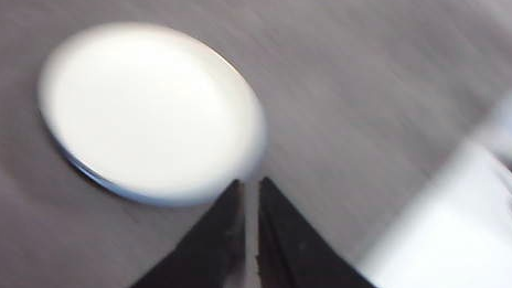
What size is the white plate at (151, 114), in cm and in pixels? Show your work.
Real size ≈ 24.7 cm
Edges: (47, 61), (255, 166)
Size in pixels = √((255 − 47)² + (166 − 61)²) = 233 px
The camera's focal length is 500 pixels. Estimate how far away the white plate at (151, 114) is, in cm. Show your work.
Distance = focal length × real size / size in pixels = 500 × 24.7 / 233 = 53.0 cm
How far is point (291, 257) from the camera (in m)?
0.08
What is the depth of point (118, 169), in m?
0.46
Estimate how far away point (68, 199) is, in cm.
43.4
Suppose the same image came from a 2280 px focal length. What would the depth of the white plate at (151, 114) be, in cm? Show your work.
Distance = focal length × real size / size in pixels = 2280 × 24.7 / 233 = 241.7 cm
